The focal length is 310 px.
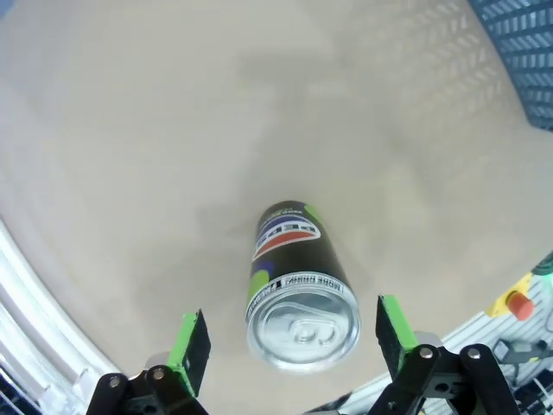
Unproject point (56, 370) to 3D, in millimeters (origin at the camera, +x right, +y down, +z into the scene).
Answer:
(-311, 223, 324)

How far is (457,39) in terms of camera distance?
0.698 feet

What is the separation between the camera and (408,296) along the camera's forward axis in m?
0.288

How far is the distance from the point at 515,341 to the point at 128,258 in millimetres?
712

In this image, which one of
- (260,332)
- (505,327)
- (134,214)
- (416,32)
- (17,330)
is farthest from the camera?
(505,327)

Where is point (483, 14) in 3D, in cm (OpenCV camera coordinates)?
(18.0, -17.2, 19.0)

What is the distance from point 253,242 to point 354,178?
101 millimetres

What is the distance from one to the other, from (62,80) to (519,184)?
45.4cm

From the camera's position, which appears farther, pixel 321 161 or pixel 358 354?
pixel 358 354

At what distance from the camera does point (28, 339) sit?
0.308 meters

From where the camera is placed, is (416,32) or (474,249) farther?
(474,249)

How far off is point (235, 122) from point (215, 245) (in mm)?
106

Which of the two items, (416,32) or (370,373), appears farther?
(370,373)

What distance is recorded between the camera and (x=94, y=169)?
0.246m

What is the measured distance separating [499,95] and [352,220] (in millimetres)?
189

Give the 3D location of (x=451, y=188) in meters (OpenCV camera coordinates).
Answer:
(0.158, -0.021, 0.255)

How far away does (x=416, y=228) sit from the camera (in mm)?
266

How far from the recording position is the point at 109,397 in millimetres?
77

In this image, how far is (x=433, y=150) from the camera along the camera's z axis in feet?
0.801

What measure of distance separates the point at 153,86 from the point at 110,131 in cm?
5.5

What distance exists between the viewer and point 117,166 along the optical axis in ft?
0.806

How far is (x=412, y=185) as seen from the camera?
0.254 metres

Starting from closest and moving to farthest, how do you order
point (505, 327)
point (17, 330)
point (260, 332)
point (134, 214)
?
point (260, 332)
point (134, 214)
point (17, 330)
point (505, 327)
